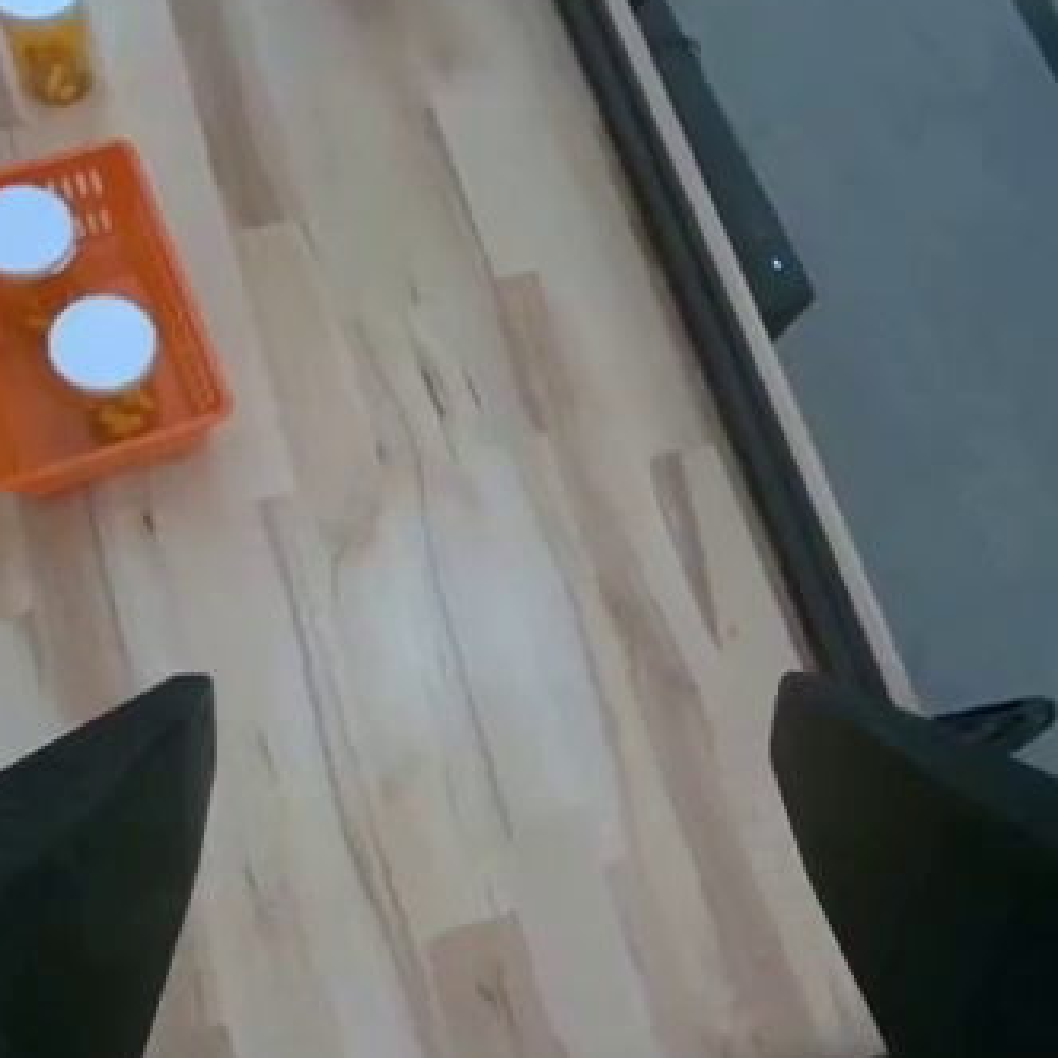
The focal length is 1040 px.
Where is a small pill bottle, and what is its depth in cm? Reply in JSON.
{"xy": [58, 30], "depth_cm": 50.4}
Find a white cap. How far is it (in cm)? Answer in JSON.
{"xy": [100, 336], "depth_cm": 44.2}
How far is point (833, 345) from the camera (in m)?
1.54
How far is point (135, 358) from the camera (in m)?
0.44
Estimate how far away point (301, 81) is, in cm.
57.7
